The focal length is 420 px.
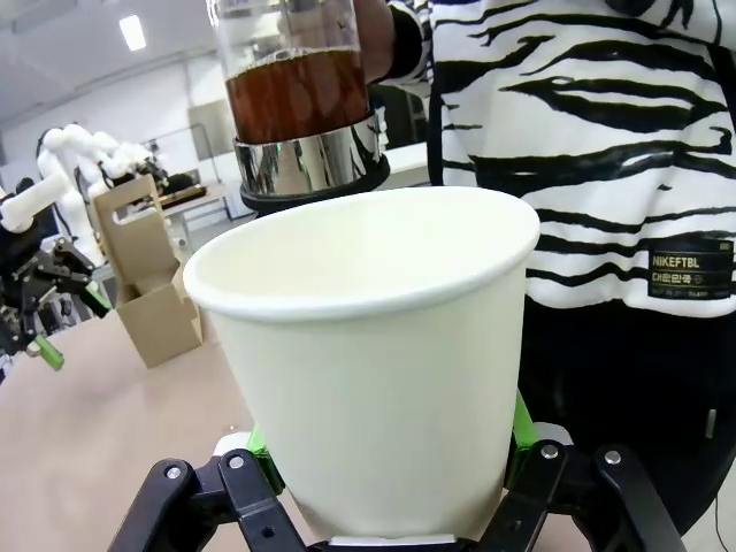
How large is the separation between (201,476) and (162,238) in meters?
0.500

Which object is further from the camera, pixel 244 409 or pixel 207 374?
pixel 207 374

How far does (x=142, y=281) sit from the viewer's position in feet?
1.731

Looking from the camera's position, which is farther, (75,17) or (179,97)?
(179,97)

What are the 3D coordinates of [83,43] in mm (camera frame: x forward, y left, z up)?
(2962, 2924, 2426)

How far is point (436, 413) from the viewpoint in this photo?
2.79 inches

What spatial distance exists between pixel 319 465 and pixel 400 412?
0.024 meters

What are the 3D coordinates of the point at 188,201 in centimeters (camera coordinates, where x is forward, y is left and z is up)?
(197.0, 94.9, 42.0)

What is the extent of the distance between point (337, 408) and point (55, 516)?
1.219ft

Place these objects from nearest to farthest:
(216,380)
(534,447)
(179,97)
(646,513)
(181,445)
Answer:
(646,513)
(534,447)
(181,445)
(216,380)
(179,97)

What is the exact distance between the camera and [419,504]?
0.081 metres

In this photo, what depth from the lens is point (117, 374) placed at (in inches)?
18.59

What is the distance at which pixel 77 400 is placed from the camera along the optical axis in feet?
1.386

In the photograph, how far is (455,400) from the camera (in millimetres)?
72

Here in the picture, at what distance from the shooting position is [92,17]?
251.0 cm

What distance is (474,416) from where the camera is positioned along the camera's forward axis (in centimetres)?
7.6

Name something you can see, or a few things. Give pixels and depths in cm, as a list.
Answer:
- carrier (143, 276): 52.4 cm

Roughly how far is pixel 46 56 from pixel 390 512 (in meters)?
4.779
